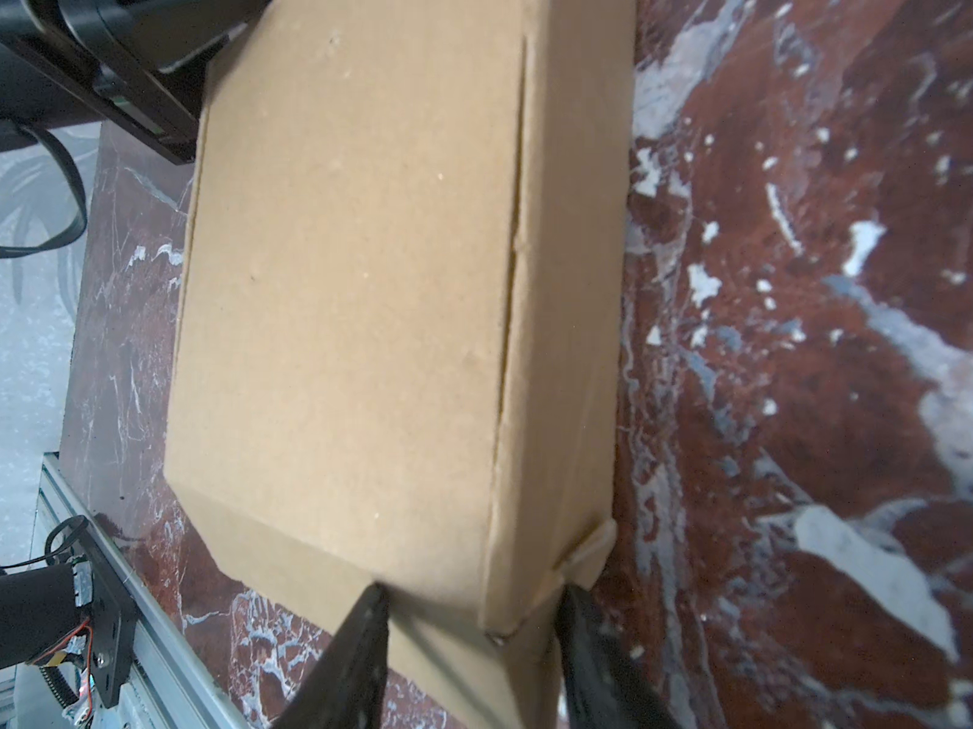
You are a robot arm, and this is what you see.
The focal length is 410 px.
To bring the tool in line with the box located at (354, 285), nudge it left.
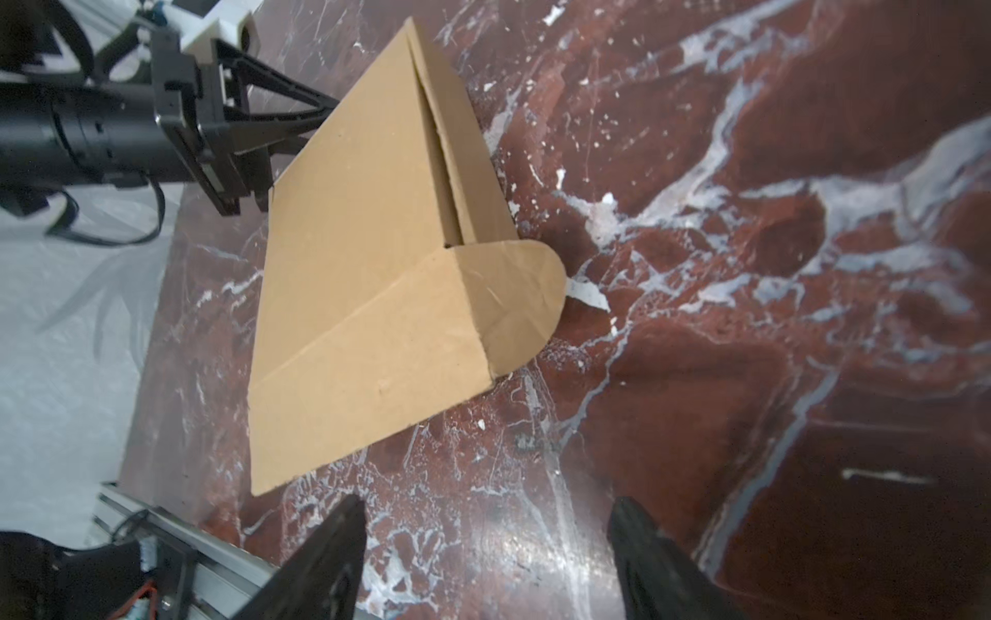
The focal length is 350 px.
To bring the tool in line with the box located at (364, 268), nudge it left.
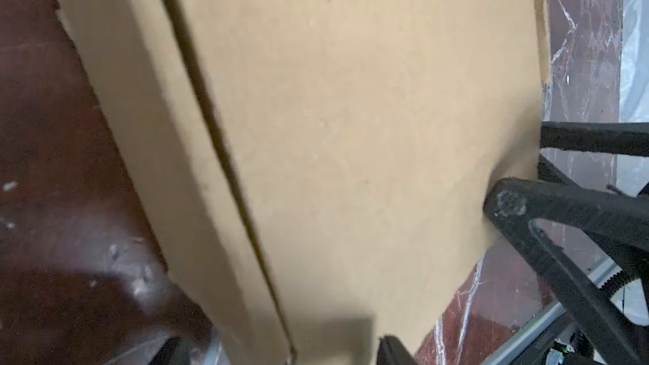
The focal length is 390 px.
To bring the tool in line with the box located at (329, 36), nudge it right.
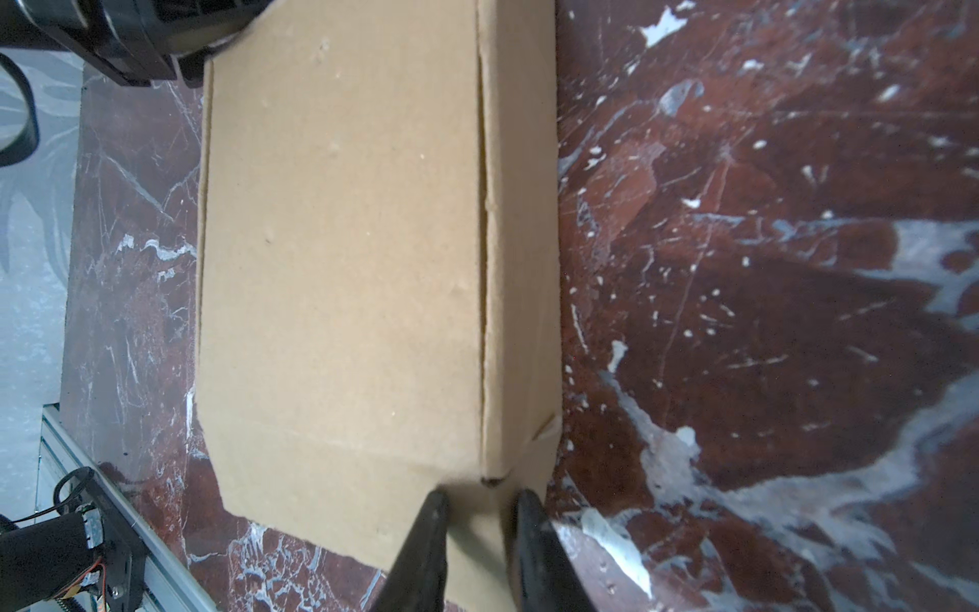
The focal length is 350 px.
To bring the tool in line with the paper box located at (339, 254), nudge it left.
